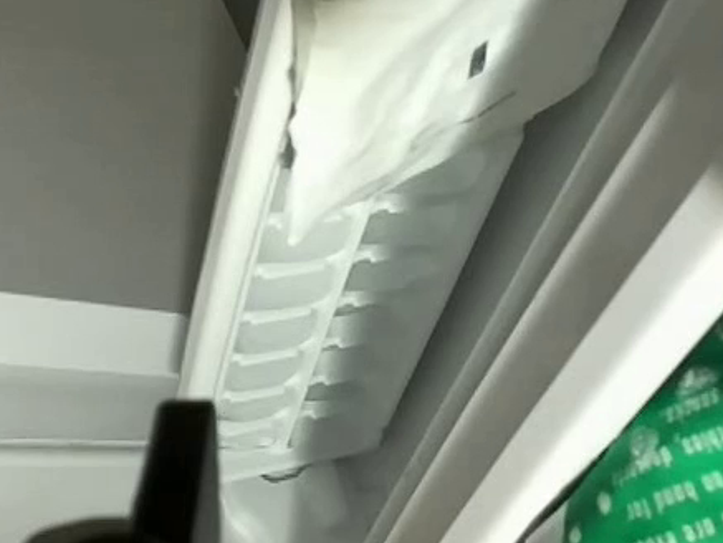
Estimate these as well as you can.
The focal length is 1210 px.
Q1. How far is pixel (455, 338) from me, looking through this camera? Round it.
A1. 63 centimetres

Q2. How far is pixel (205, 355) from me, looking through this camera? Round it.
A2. 55 centimetres

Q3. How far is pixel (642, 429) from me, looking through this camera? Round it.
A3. 26 centimetres

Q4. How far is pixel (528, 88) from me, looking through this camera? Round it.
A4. 43 centimetres

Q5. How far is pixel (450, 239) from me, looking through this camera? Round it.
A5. 56 centimetres

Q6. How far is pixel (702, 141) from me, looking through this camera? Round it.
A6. 22 centimetres

